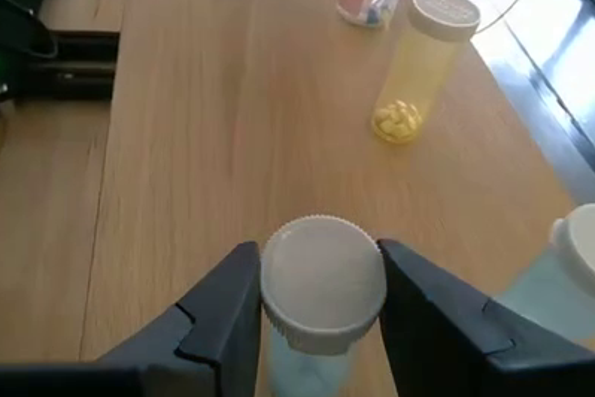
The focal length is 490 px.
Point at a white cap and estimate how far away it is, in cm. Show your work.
Position in the image: (321, 260)
Edges: (323, 215), (323, 354)
Apparent size = 354 - 215 = 139 px
Actual size ~ 2.8 cm
Distance = focal length * actual size / apparent size = 490 * 2.8 / 139 = 9.9 cm
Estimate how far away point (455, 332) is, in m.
0.07
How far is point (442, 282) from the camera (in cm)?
8.2
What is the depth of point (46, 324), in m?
0.28
